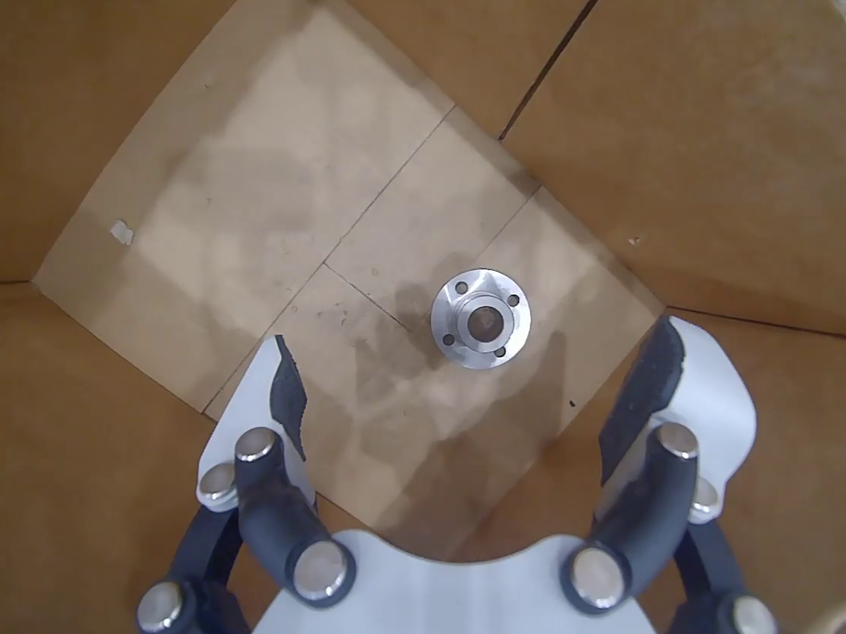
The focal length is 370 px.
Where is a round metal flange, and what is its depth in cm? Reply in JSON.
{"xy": [482, 313], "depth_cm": 20.4}
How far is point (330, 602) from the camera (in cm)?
5.2
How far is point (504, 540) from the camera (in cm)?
20.2
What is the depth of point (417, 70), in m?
0.19
